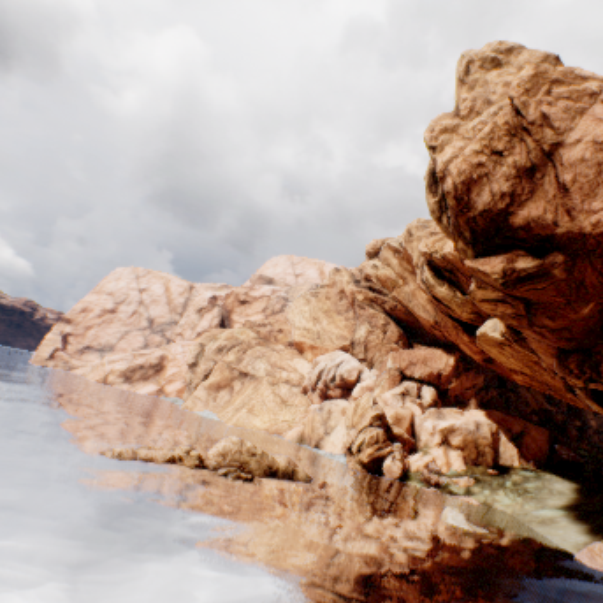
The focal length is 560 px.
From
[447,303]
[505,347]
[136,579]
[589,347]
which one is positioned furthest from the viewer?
[447,303]

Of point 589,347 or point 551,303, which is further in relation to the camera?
point 589,347

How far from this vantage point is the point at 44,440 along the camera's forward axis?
4237 cm

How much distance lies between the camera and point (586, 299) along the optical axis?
3732cm

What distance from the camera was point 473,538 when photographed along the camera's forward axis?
126ft

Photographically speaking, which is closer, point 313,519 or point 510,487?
point 313,519

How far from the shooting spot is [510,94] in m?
37.4

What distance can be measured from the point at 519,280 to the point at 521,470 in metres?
33.7

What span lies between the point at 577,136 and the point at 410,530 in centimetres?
2769

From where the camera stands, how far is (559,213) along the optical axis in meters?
34.8

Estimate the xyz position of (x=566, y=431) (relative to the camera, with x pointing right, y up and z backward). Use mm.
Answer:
(35683, -17360, -73059)

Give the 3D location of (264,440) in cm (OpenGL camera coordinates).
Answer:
(-432, -1742, -7091)

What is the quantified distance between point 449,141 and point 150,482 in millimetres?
31889

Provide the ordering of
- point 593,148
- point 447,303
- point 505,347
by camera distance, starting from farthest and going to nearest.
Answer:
1. point 447,303
2. point 505,347
3. point 593,148

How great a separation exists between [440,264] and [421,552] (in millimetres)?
37392

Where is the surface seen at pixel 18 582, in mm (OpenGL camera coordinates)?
(-8932, -8970, -18482)

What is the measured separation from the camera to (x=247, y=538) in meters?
28.1

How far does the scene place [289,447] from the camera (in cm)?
6891

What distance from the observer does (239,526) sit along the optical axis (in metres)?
30.0

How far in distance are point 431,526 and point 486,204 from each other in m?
23.0

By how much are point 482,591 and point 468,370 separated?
2042 inches

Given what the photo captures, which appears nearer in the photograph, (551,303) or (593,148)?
(593,148)

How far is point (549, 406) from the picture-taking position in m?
77.3
